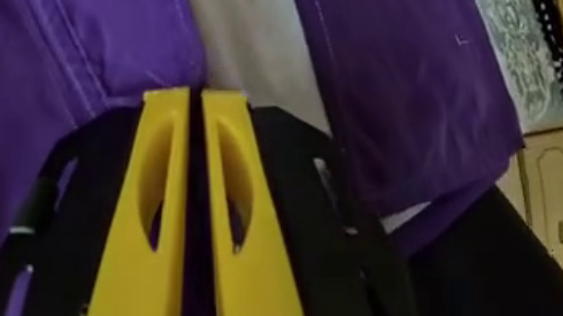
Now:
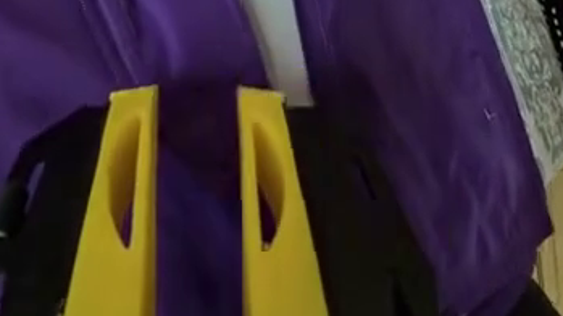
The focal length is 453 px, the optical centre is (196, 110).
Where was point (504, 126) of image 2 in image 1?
[473, 52]
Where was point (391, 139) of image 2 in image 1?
[359, 36]
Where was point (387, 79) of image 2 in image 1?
out of view
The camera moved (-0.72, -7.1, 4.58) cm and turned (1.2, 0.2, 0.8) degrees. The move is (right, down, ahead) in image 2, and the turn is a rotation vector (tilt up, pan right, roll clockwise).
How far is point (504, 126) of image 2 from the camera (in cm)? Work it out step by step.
Same point in image 1: (473, 52)
Lens distortion: too large to triangulate
Depth ≈ 37.7 cm
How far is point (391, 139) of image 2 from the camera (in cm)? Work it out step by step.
Same point in image 1: (359, 36)
Lens distortion: too large to triangulate
Depth ≈ 28.9 cm
